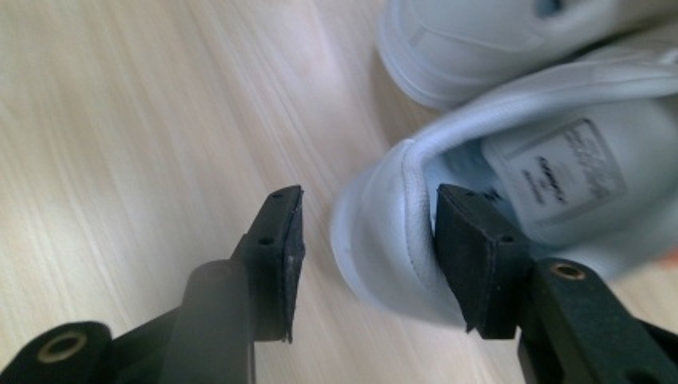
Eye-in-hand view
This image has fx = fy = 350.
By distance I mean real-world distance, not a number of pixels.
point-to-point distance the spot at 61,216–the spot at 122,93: 8.2 centimetres
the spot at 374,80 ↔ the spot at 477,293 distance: 18.1 centimetres
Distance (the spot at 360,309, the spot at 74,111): 21.4 centimetres
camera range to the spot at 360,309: 21.0 centimetres
